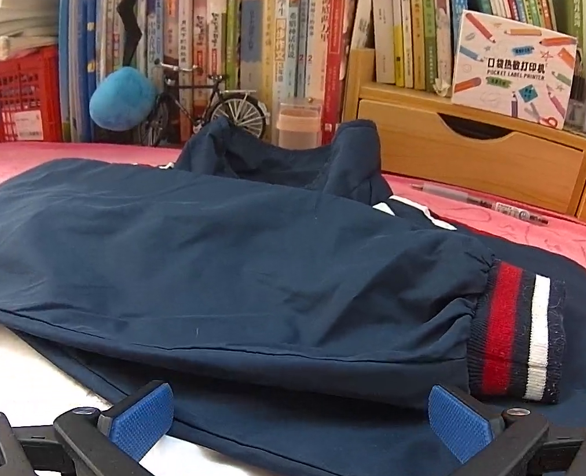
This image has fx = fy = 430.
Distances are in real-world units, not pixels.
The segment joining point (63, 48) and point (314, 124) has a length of 327 mm.
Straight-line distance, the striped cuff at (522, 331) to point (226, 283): 147 mm.
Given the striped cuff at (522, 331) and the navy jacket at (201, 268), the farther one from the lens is the navy jacket.
